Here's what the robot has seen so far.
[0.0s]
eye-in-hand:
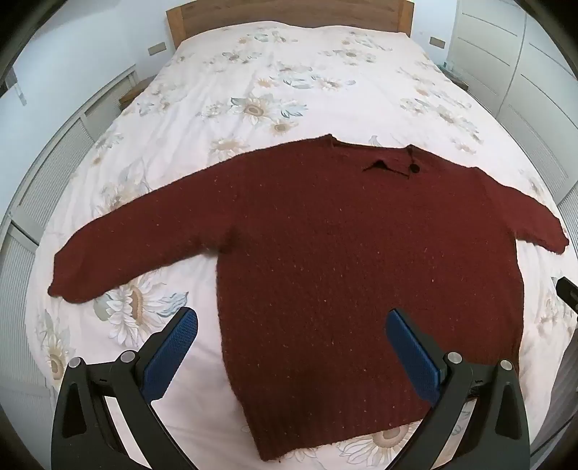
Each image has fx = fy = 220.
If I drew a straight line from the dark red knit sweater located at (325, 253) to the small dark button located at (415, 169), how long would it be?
Just about 244mm.
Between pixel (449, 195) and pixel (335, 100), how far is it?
Straight line: 372mm.
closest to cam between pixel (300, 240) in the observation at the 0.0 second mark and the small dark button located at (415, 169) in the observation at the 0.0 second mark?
Looks like pixel (300, 240) in the observation at the 0.0 second mark.
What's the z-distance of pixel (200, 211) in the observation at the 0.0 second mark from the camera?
About 308mm from the camera.
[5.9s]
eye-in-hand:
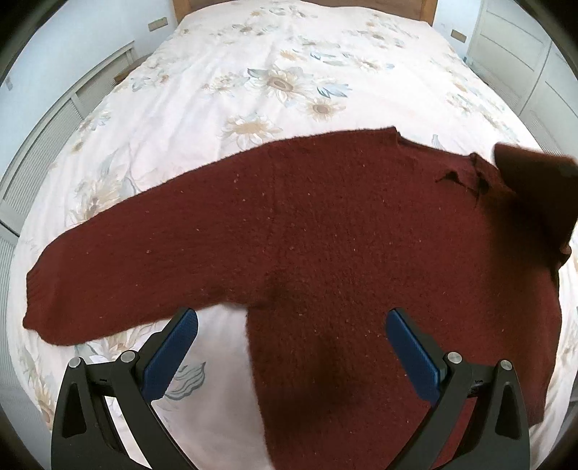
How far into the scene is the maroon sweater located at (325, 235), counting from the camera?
About 204mm.
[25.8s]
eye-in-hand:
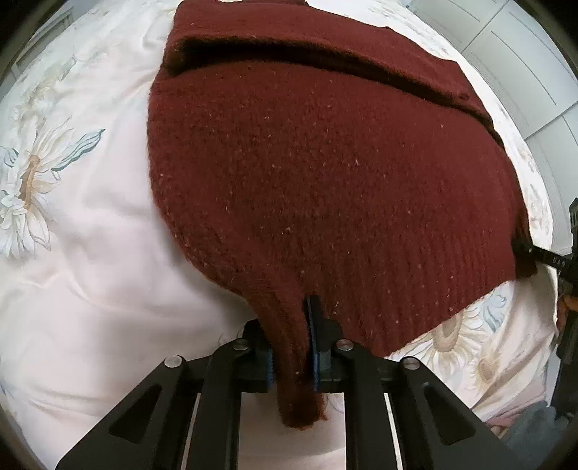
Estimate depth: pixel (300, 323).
That's 89mm.
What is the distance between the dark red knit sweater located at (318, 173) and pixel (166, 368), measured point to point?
I'd say 128mm.
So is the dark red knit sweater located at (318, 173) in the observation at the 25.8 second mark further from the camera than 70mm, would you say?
Yes
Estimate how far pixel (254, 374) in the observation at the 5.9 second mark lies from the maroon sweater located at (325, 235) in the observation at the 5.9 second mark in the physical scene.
Roughly 138mm.
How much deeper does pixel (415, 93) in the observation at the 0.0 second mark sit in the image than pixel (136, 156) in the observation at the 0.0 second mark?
Pixel (415, 93) in the observation at the 0.0 second mark is 136mm farther back.
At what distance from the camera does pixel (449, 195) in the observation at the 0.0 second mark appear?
The depth is 318mm.
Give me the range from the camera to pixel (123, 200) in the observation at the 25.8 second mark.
It's about 108mm away.
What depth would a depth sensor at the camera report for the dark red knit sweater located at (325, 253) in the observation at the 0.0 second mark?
Roughly 280mm from the viewpoint.
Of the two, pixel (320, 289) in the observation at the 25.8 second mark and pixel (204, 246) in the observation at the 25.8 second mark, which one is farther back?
Farther: pixel (320, 289) in the observation at the 25.8 second mark
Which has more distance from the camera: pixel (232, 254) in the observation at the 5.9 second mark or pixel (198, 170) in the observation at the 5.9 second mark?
Pixel (198, 170) in the observation at the 5.9 second mark lies farther out.
